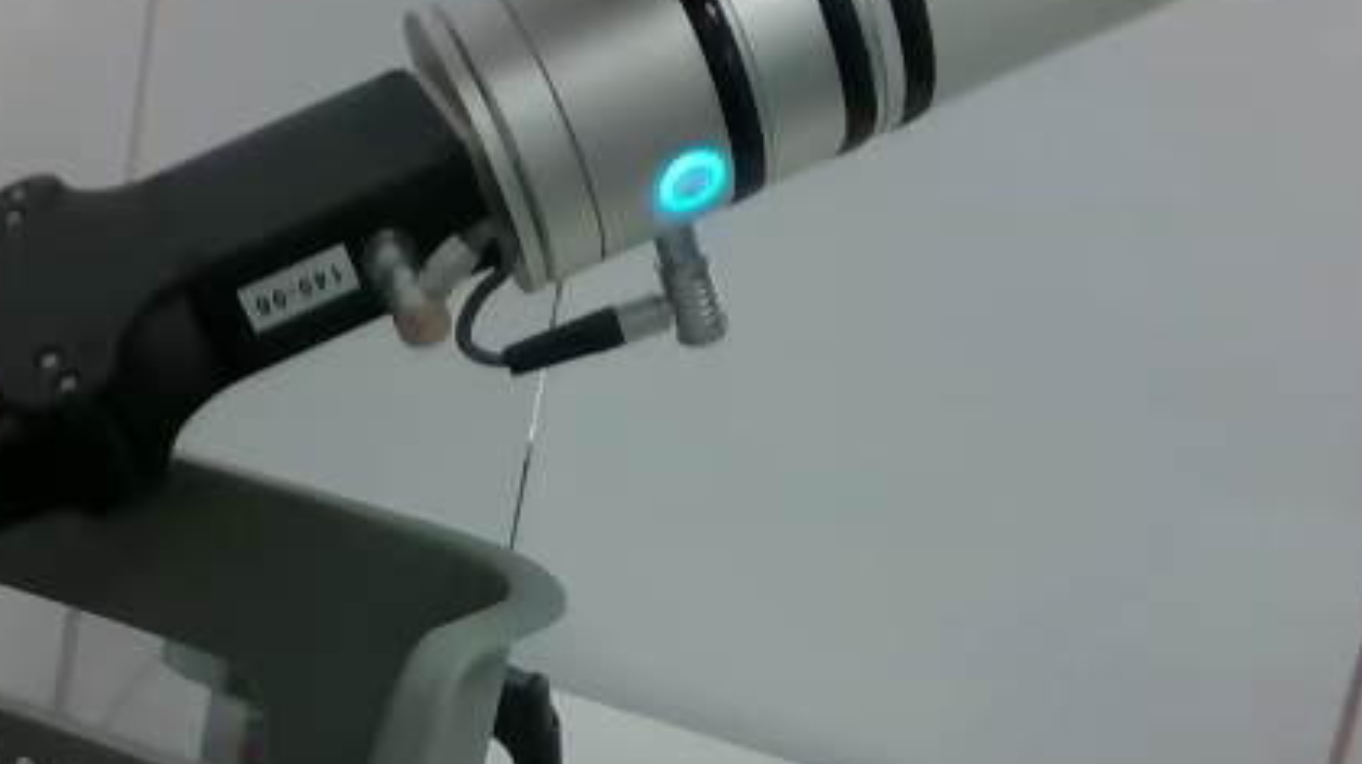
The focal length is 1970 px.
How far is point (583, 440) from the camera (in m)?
0.963
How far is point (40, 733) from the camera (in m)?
0.417
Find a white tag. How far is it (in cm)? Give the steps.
Location: (303, 294)
Opposite edges: (244, 314), (354, 264)
Size in pixels = √((354 - 244)² + (314 - 264)²) = 121 px
Physical size ≈ 2.3 cm
Depth = focal length · physical size / size in pixels = 1970 · 2.3 / 121 = 37.4 cm
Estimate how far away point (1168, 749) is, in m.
0.866
